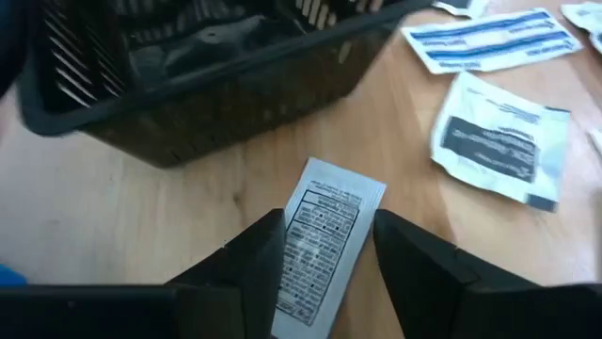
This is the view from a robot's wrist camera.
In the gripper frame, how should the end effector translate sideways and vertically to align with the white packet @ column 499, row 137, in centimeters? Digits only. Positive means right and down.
(7.3, -2.5)
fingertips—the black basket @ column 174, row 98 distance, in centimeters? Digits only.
6.6
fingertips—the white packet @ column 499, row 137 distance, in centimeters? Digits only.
8.2
